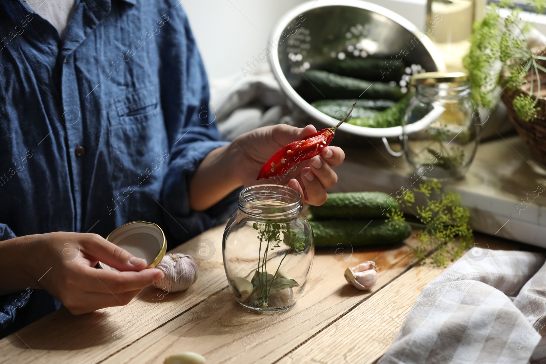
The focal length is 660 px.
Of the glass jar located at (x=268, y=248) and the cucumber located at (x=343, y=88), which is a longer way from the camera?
cucumber
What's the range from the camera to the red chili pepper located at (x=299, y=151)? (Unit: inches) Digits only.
26.4
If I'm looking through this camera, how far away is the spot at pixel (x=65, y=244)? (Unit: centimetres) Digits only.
61.3
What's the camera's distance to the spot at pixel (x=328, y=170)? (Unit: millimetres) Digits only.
663
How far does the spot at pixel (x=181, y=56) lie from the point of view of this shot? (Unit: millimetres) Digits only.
861
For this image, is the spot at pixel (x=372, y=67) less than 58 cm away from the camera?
no
